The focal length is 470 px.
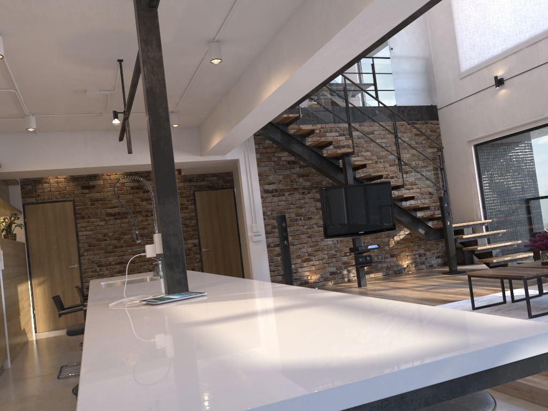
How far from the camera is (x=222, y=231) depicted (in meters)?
8.96

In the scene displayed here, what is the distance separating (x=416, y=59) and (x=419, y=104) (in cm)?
83

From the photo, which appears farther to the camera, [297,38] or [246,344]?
[297,38]

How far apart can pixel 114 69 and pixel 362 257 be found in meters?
4.22

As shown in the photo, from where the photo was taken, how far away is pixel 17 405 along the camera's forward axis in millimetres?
3853

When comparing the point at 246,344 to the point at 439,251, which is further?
the point at 439,251

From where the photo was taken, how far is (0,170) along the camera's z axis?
243 inches

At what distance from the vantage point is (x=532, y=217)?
7223 mm

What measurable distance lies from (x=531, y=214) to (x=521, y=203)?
9.5 inches

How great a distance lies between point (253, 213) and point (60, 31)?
165 inches

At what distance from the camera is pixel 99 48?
4.01 meters

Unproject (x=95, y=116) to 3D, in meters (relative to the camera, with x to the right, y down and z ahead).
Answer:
(-2.25, -1.21, 5.97)

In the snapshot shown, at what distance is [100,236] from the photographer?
26.9 feet

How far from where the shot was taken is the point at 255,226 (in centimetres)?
732

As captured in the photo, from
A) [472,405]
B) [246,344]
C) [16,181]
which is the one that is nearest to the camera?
[246,344]

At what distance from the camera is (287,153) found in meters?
7.65

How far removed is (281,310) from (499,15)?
764 centimetres

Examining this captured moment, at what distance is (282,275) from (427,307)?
6.32 m

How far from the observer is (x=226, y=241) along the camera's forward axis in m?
8.96

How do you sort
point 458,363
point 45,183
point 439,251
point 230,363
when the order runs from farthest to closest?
1. point 439,251
2. point 45,183
3. point 230,363
4. point 458,363

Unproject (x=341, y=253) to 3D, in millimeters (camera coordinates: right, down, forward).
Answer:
(1110, 671, 7842)

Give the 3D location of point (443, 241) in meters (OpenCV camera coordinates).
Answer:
(3.07, 0.51, 8.61)

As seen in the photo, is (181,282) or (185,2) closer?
(181,282)
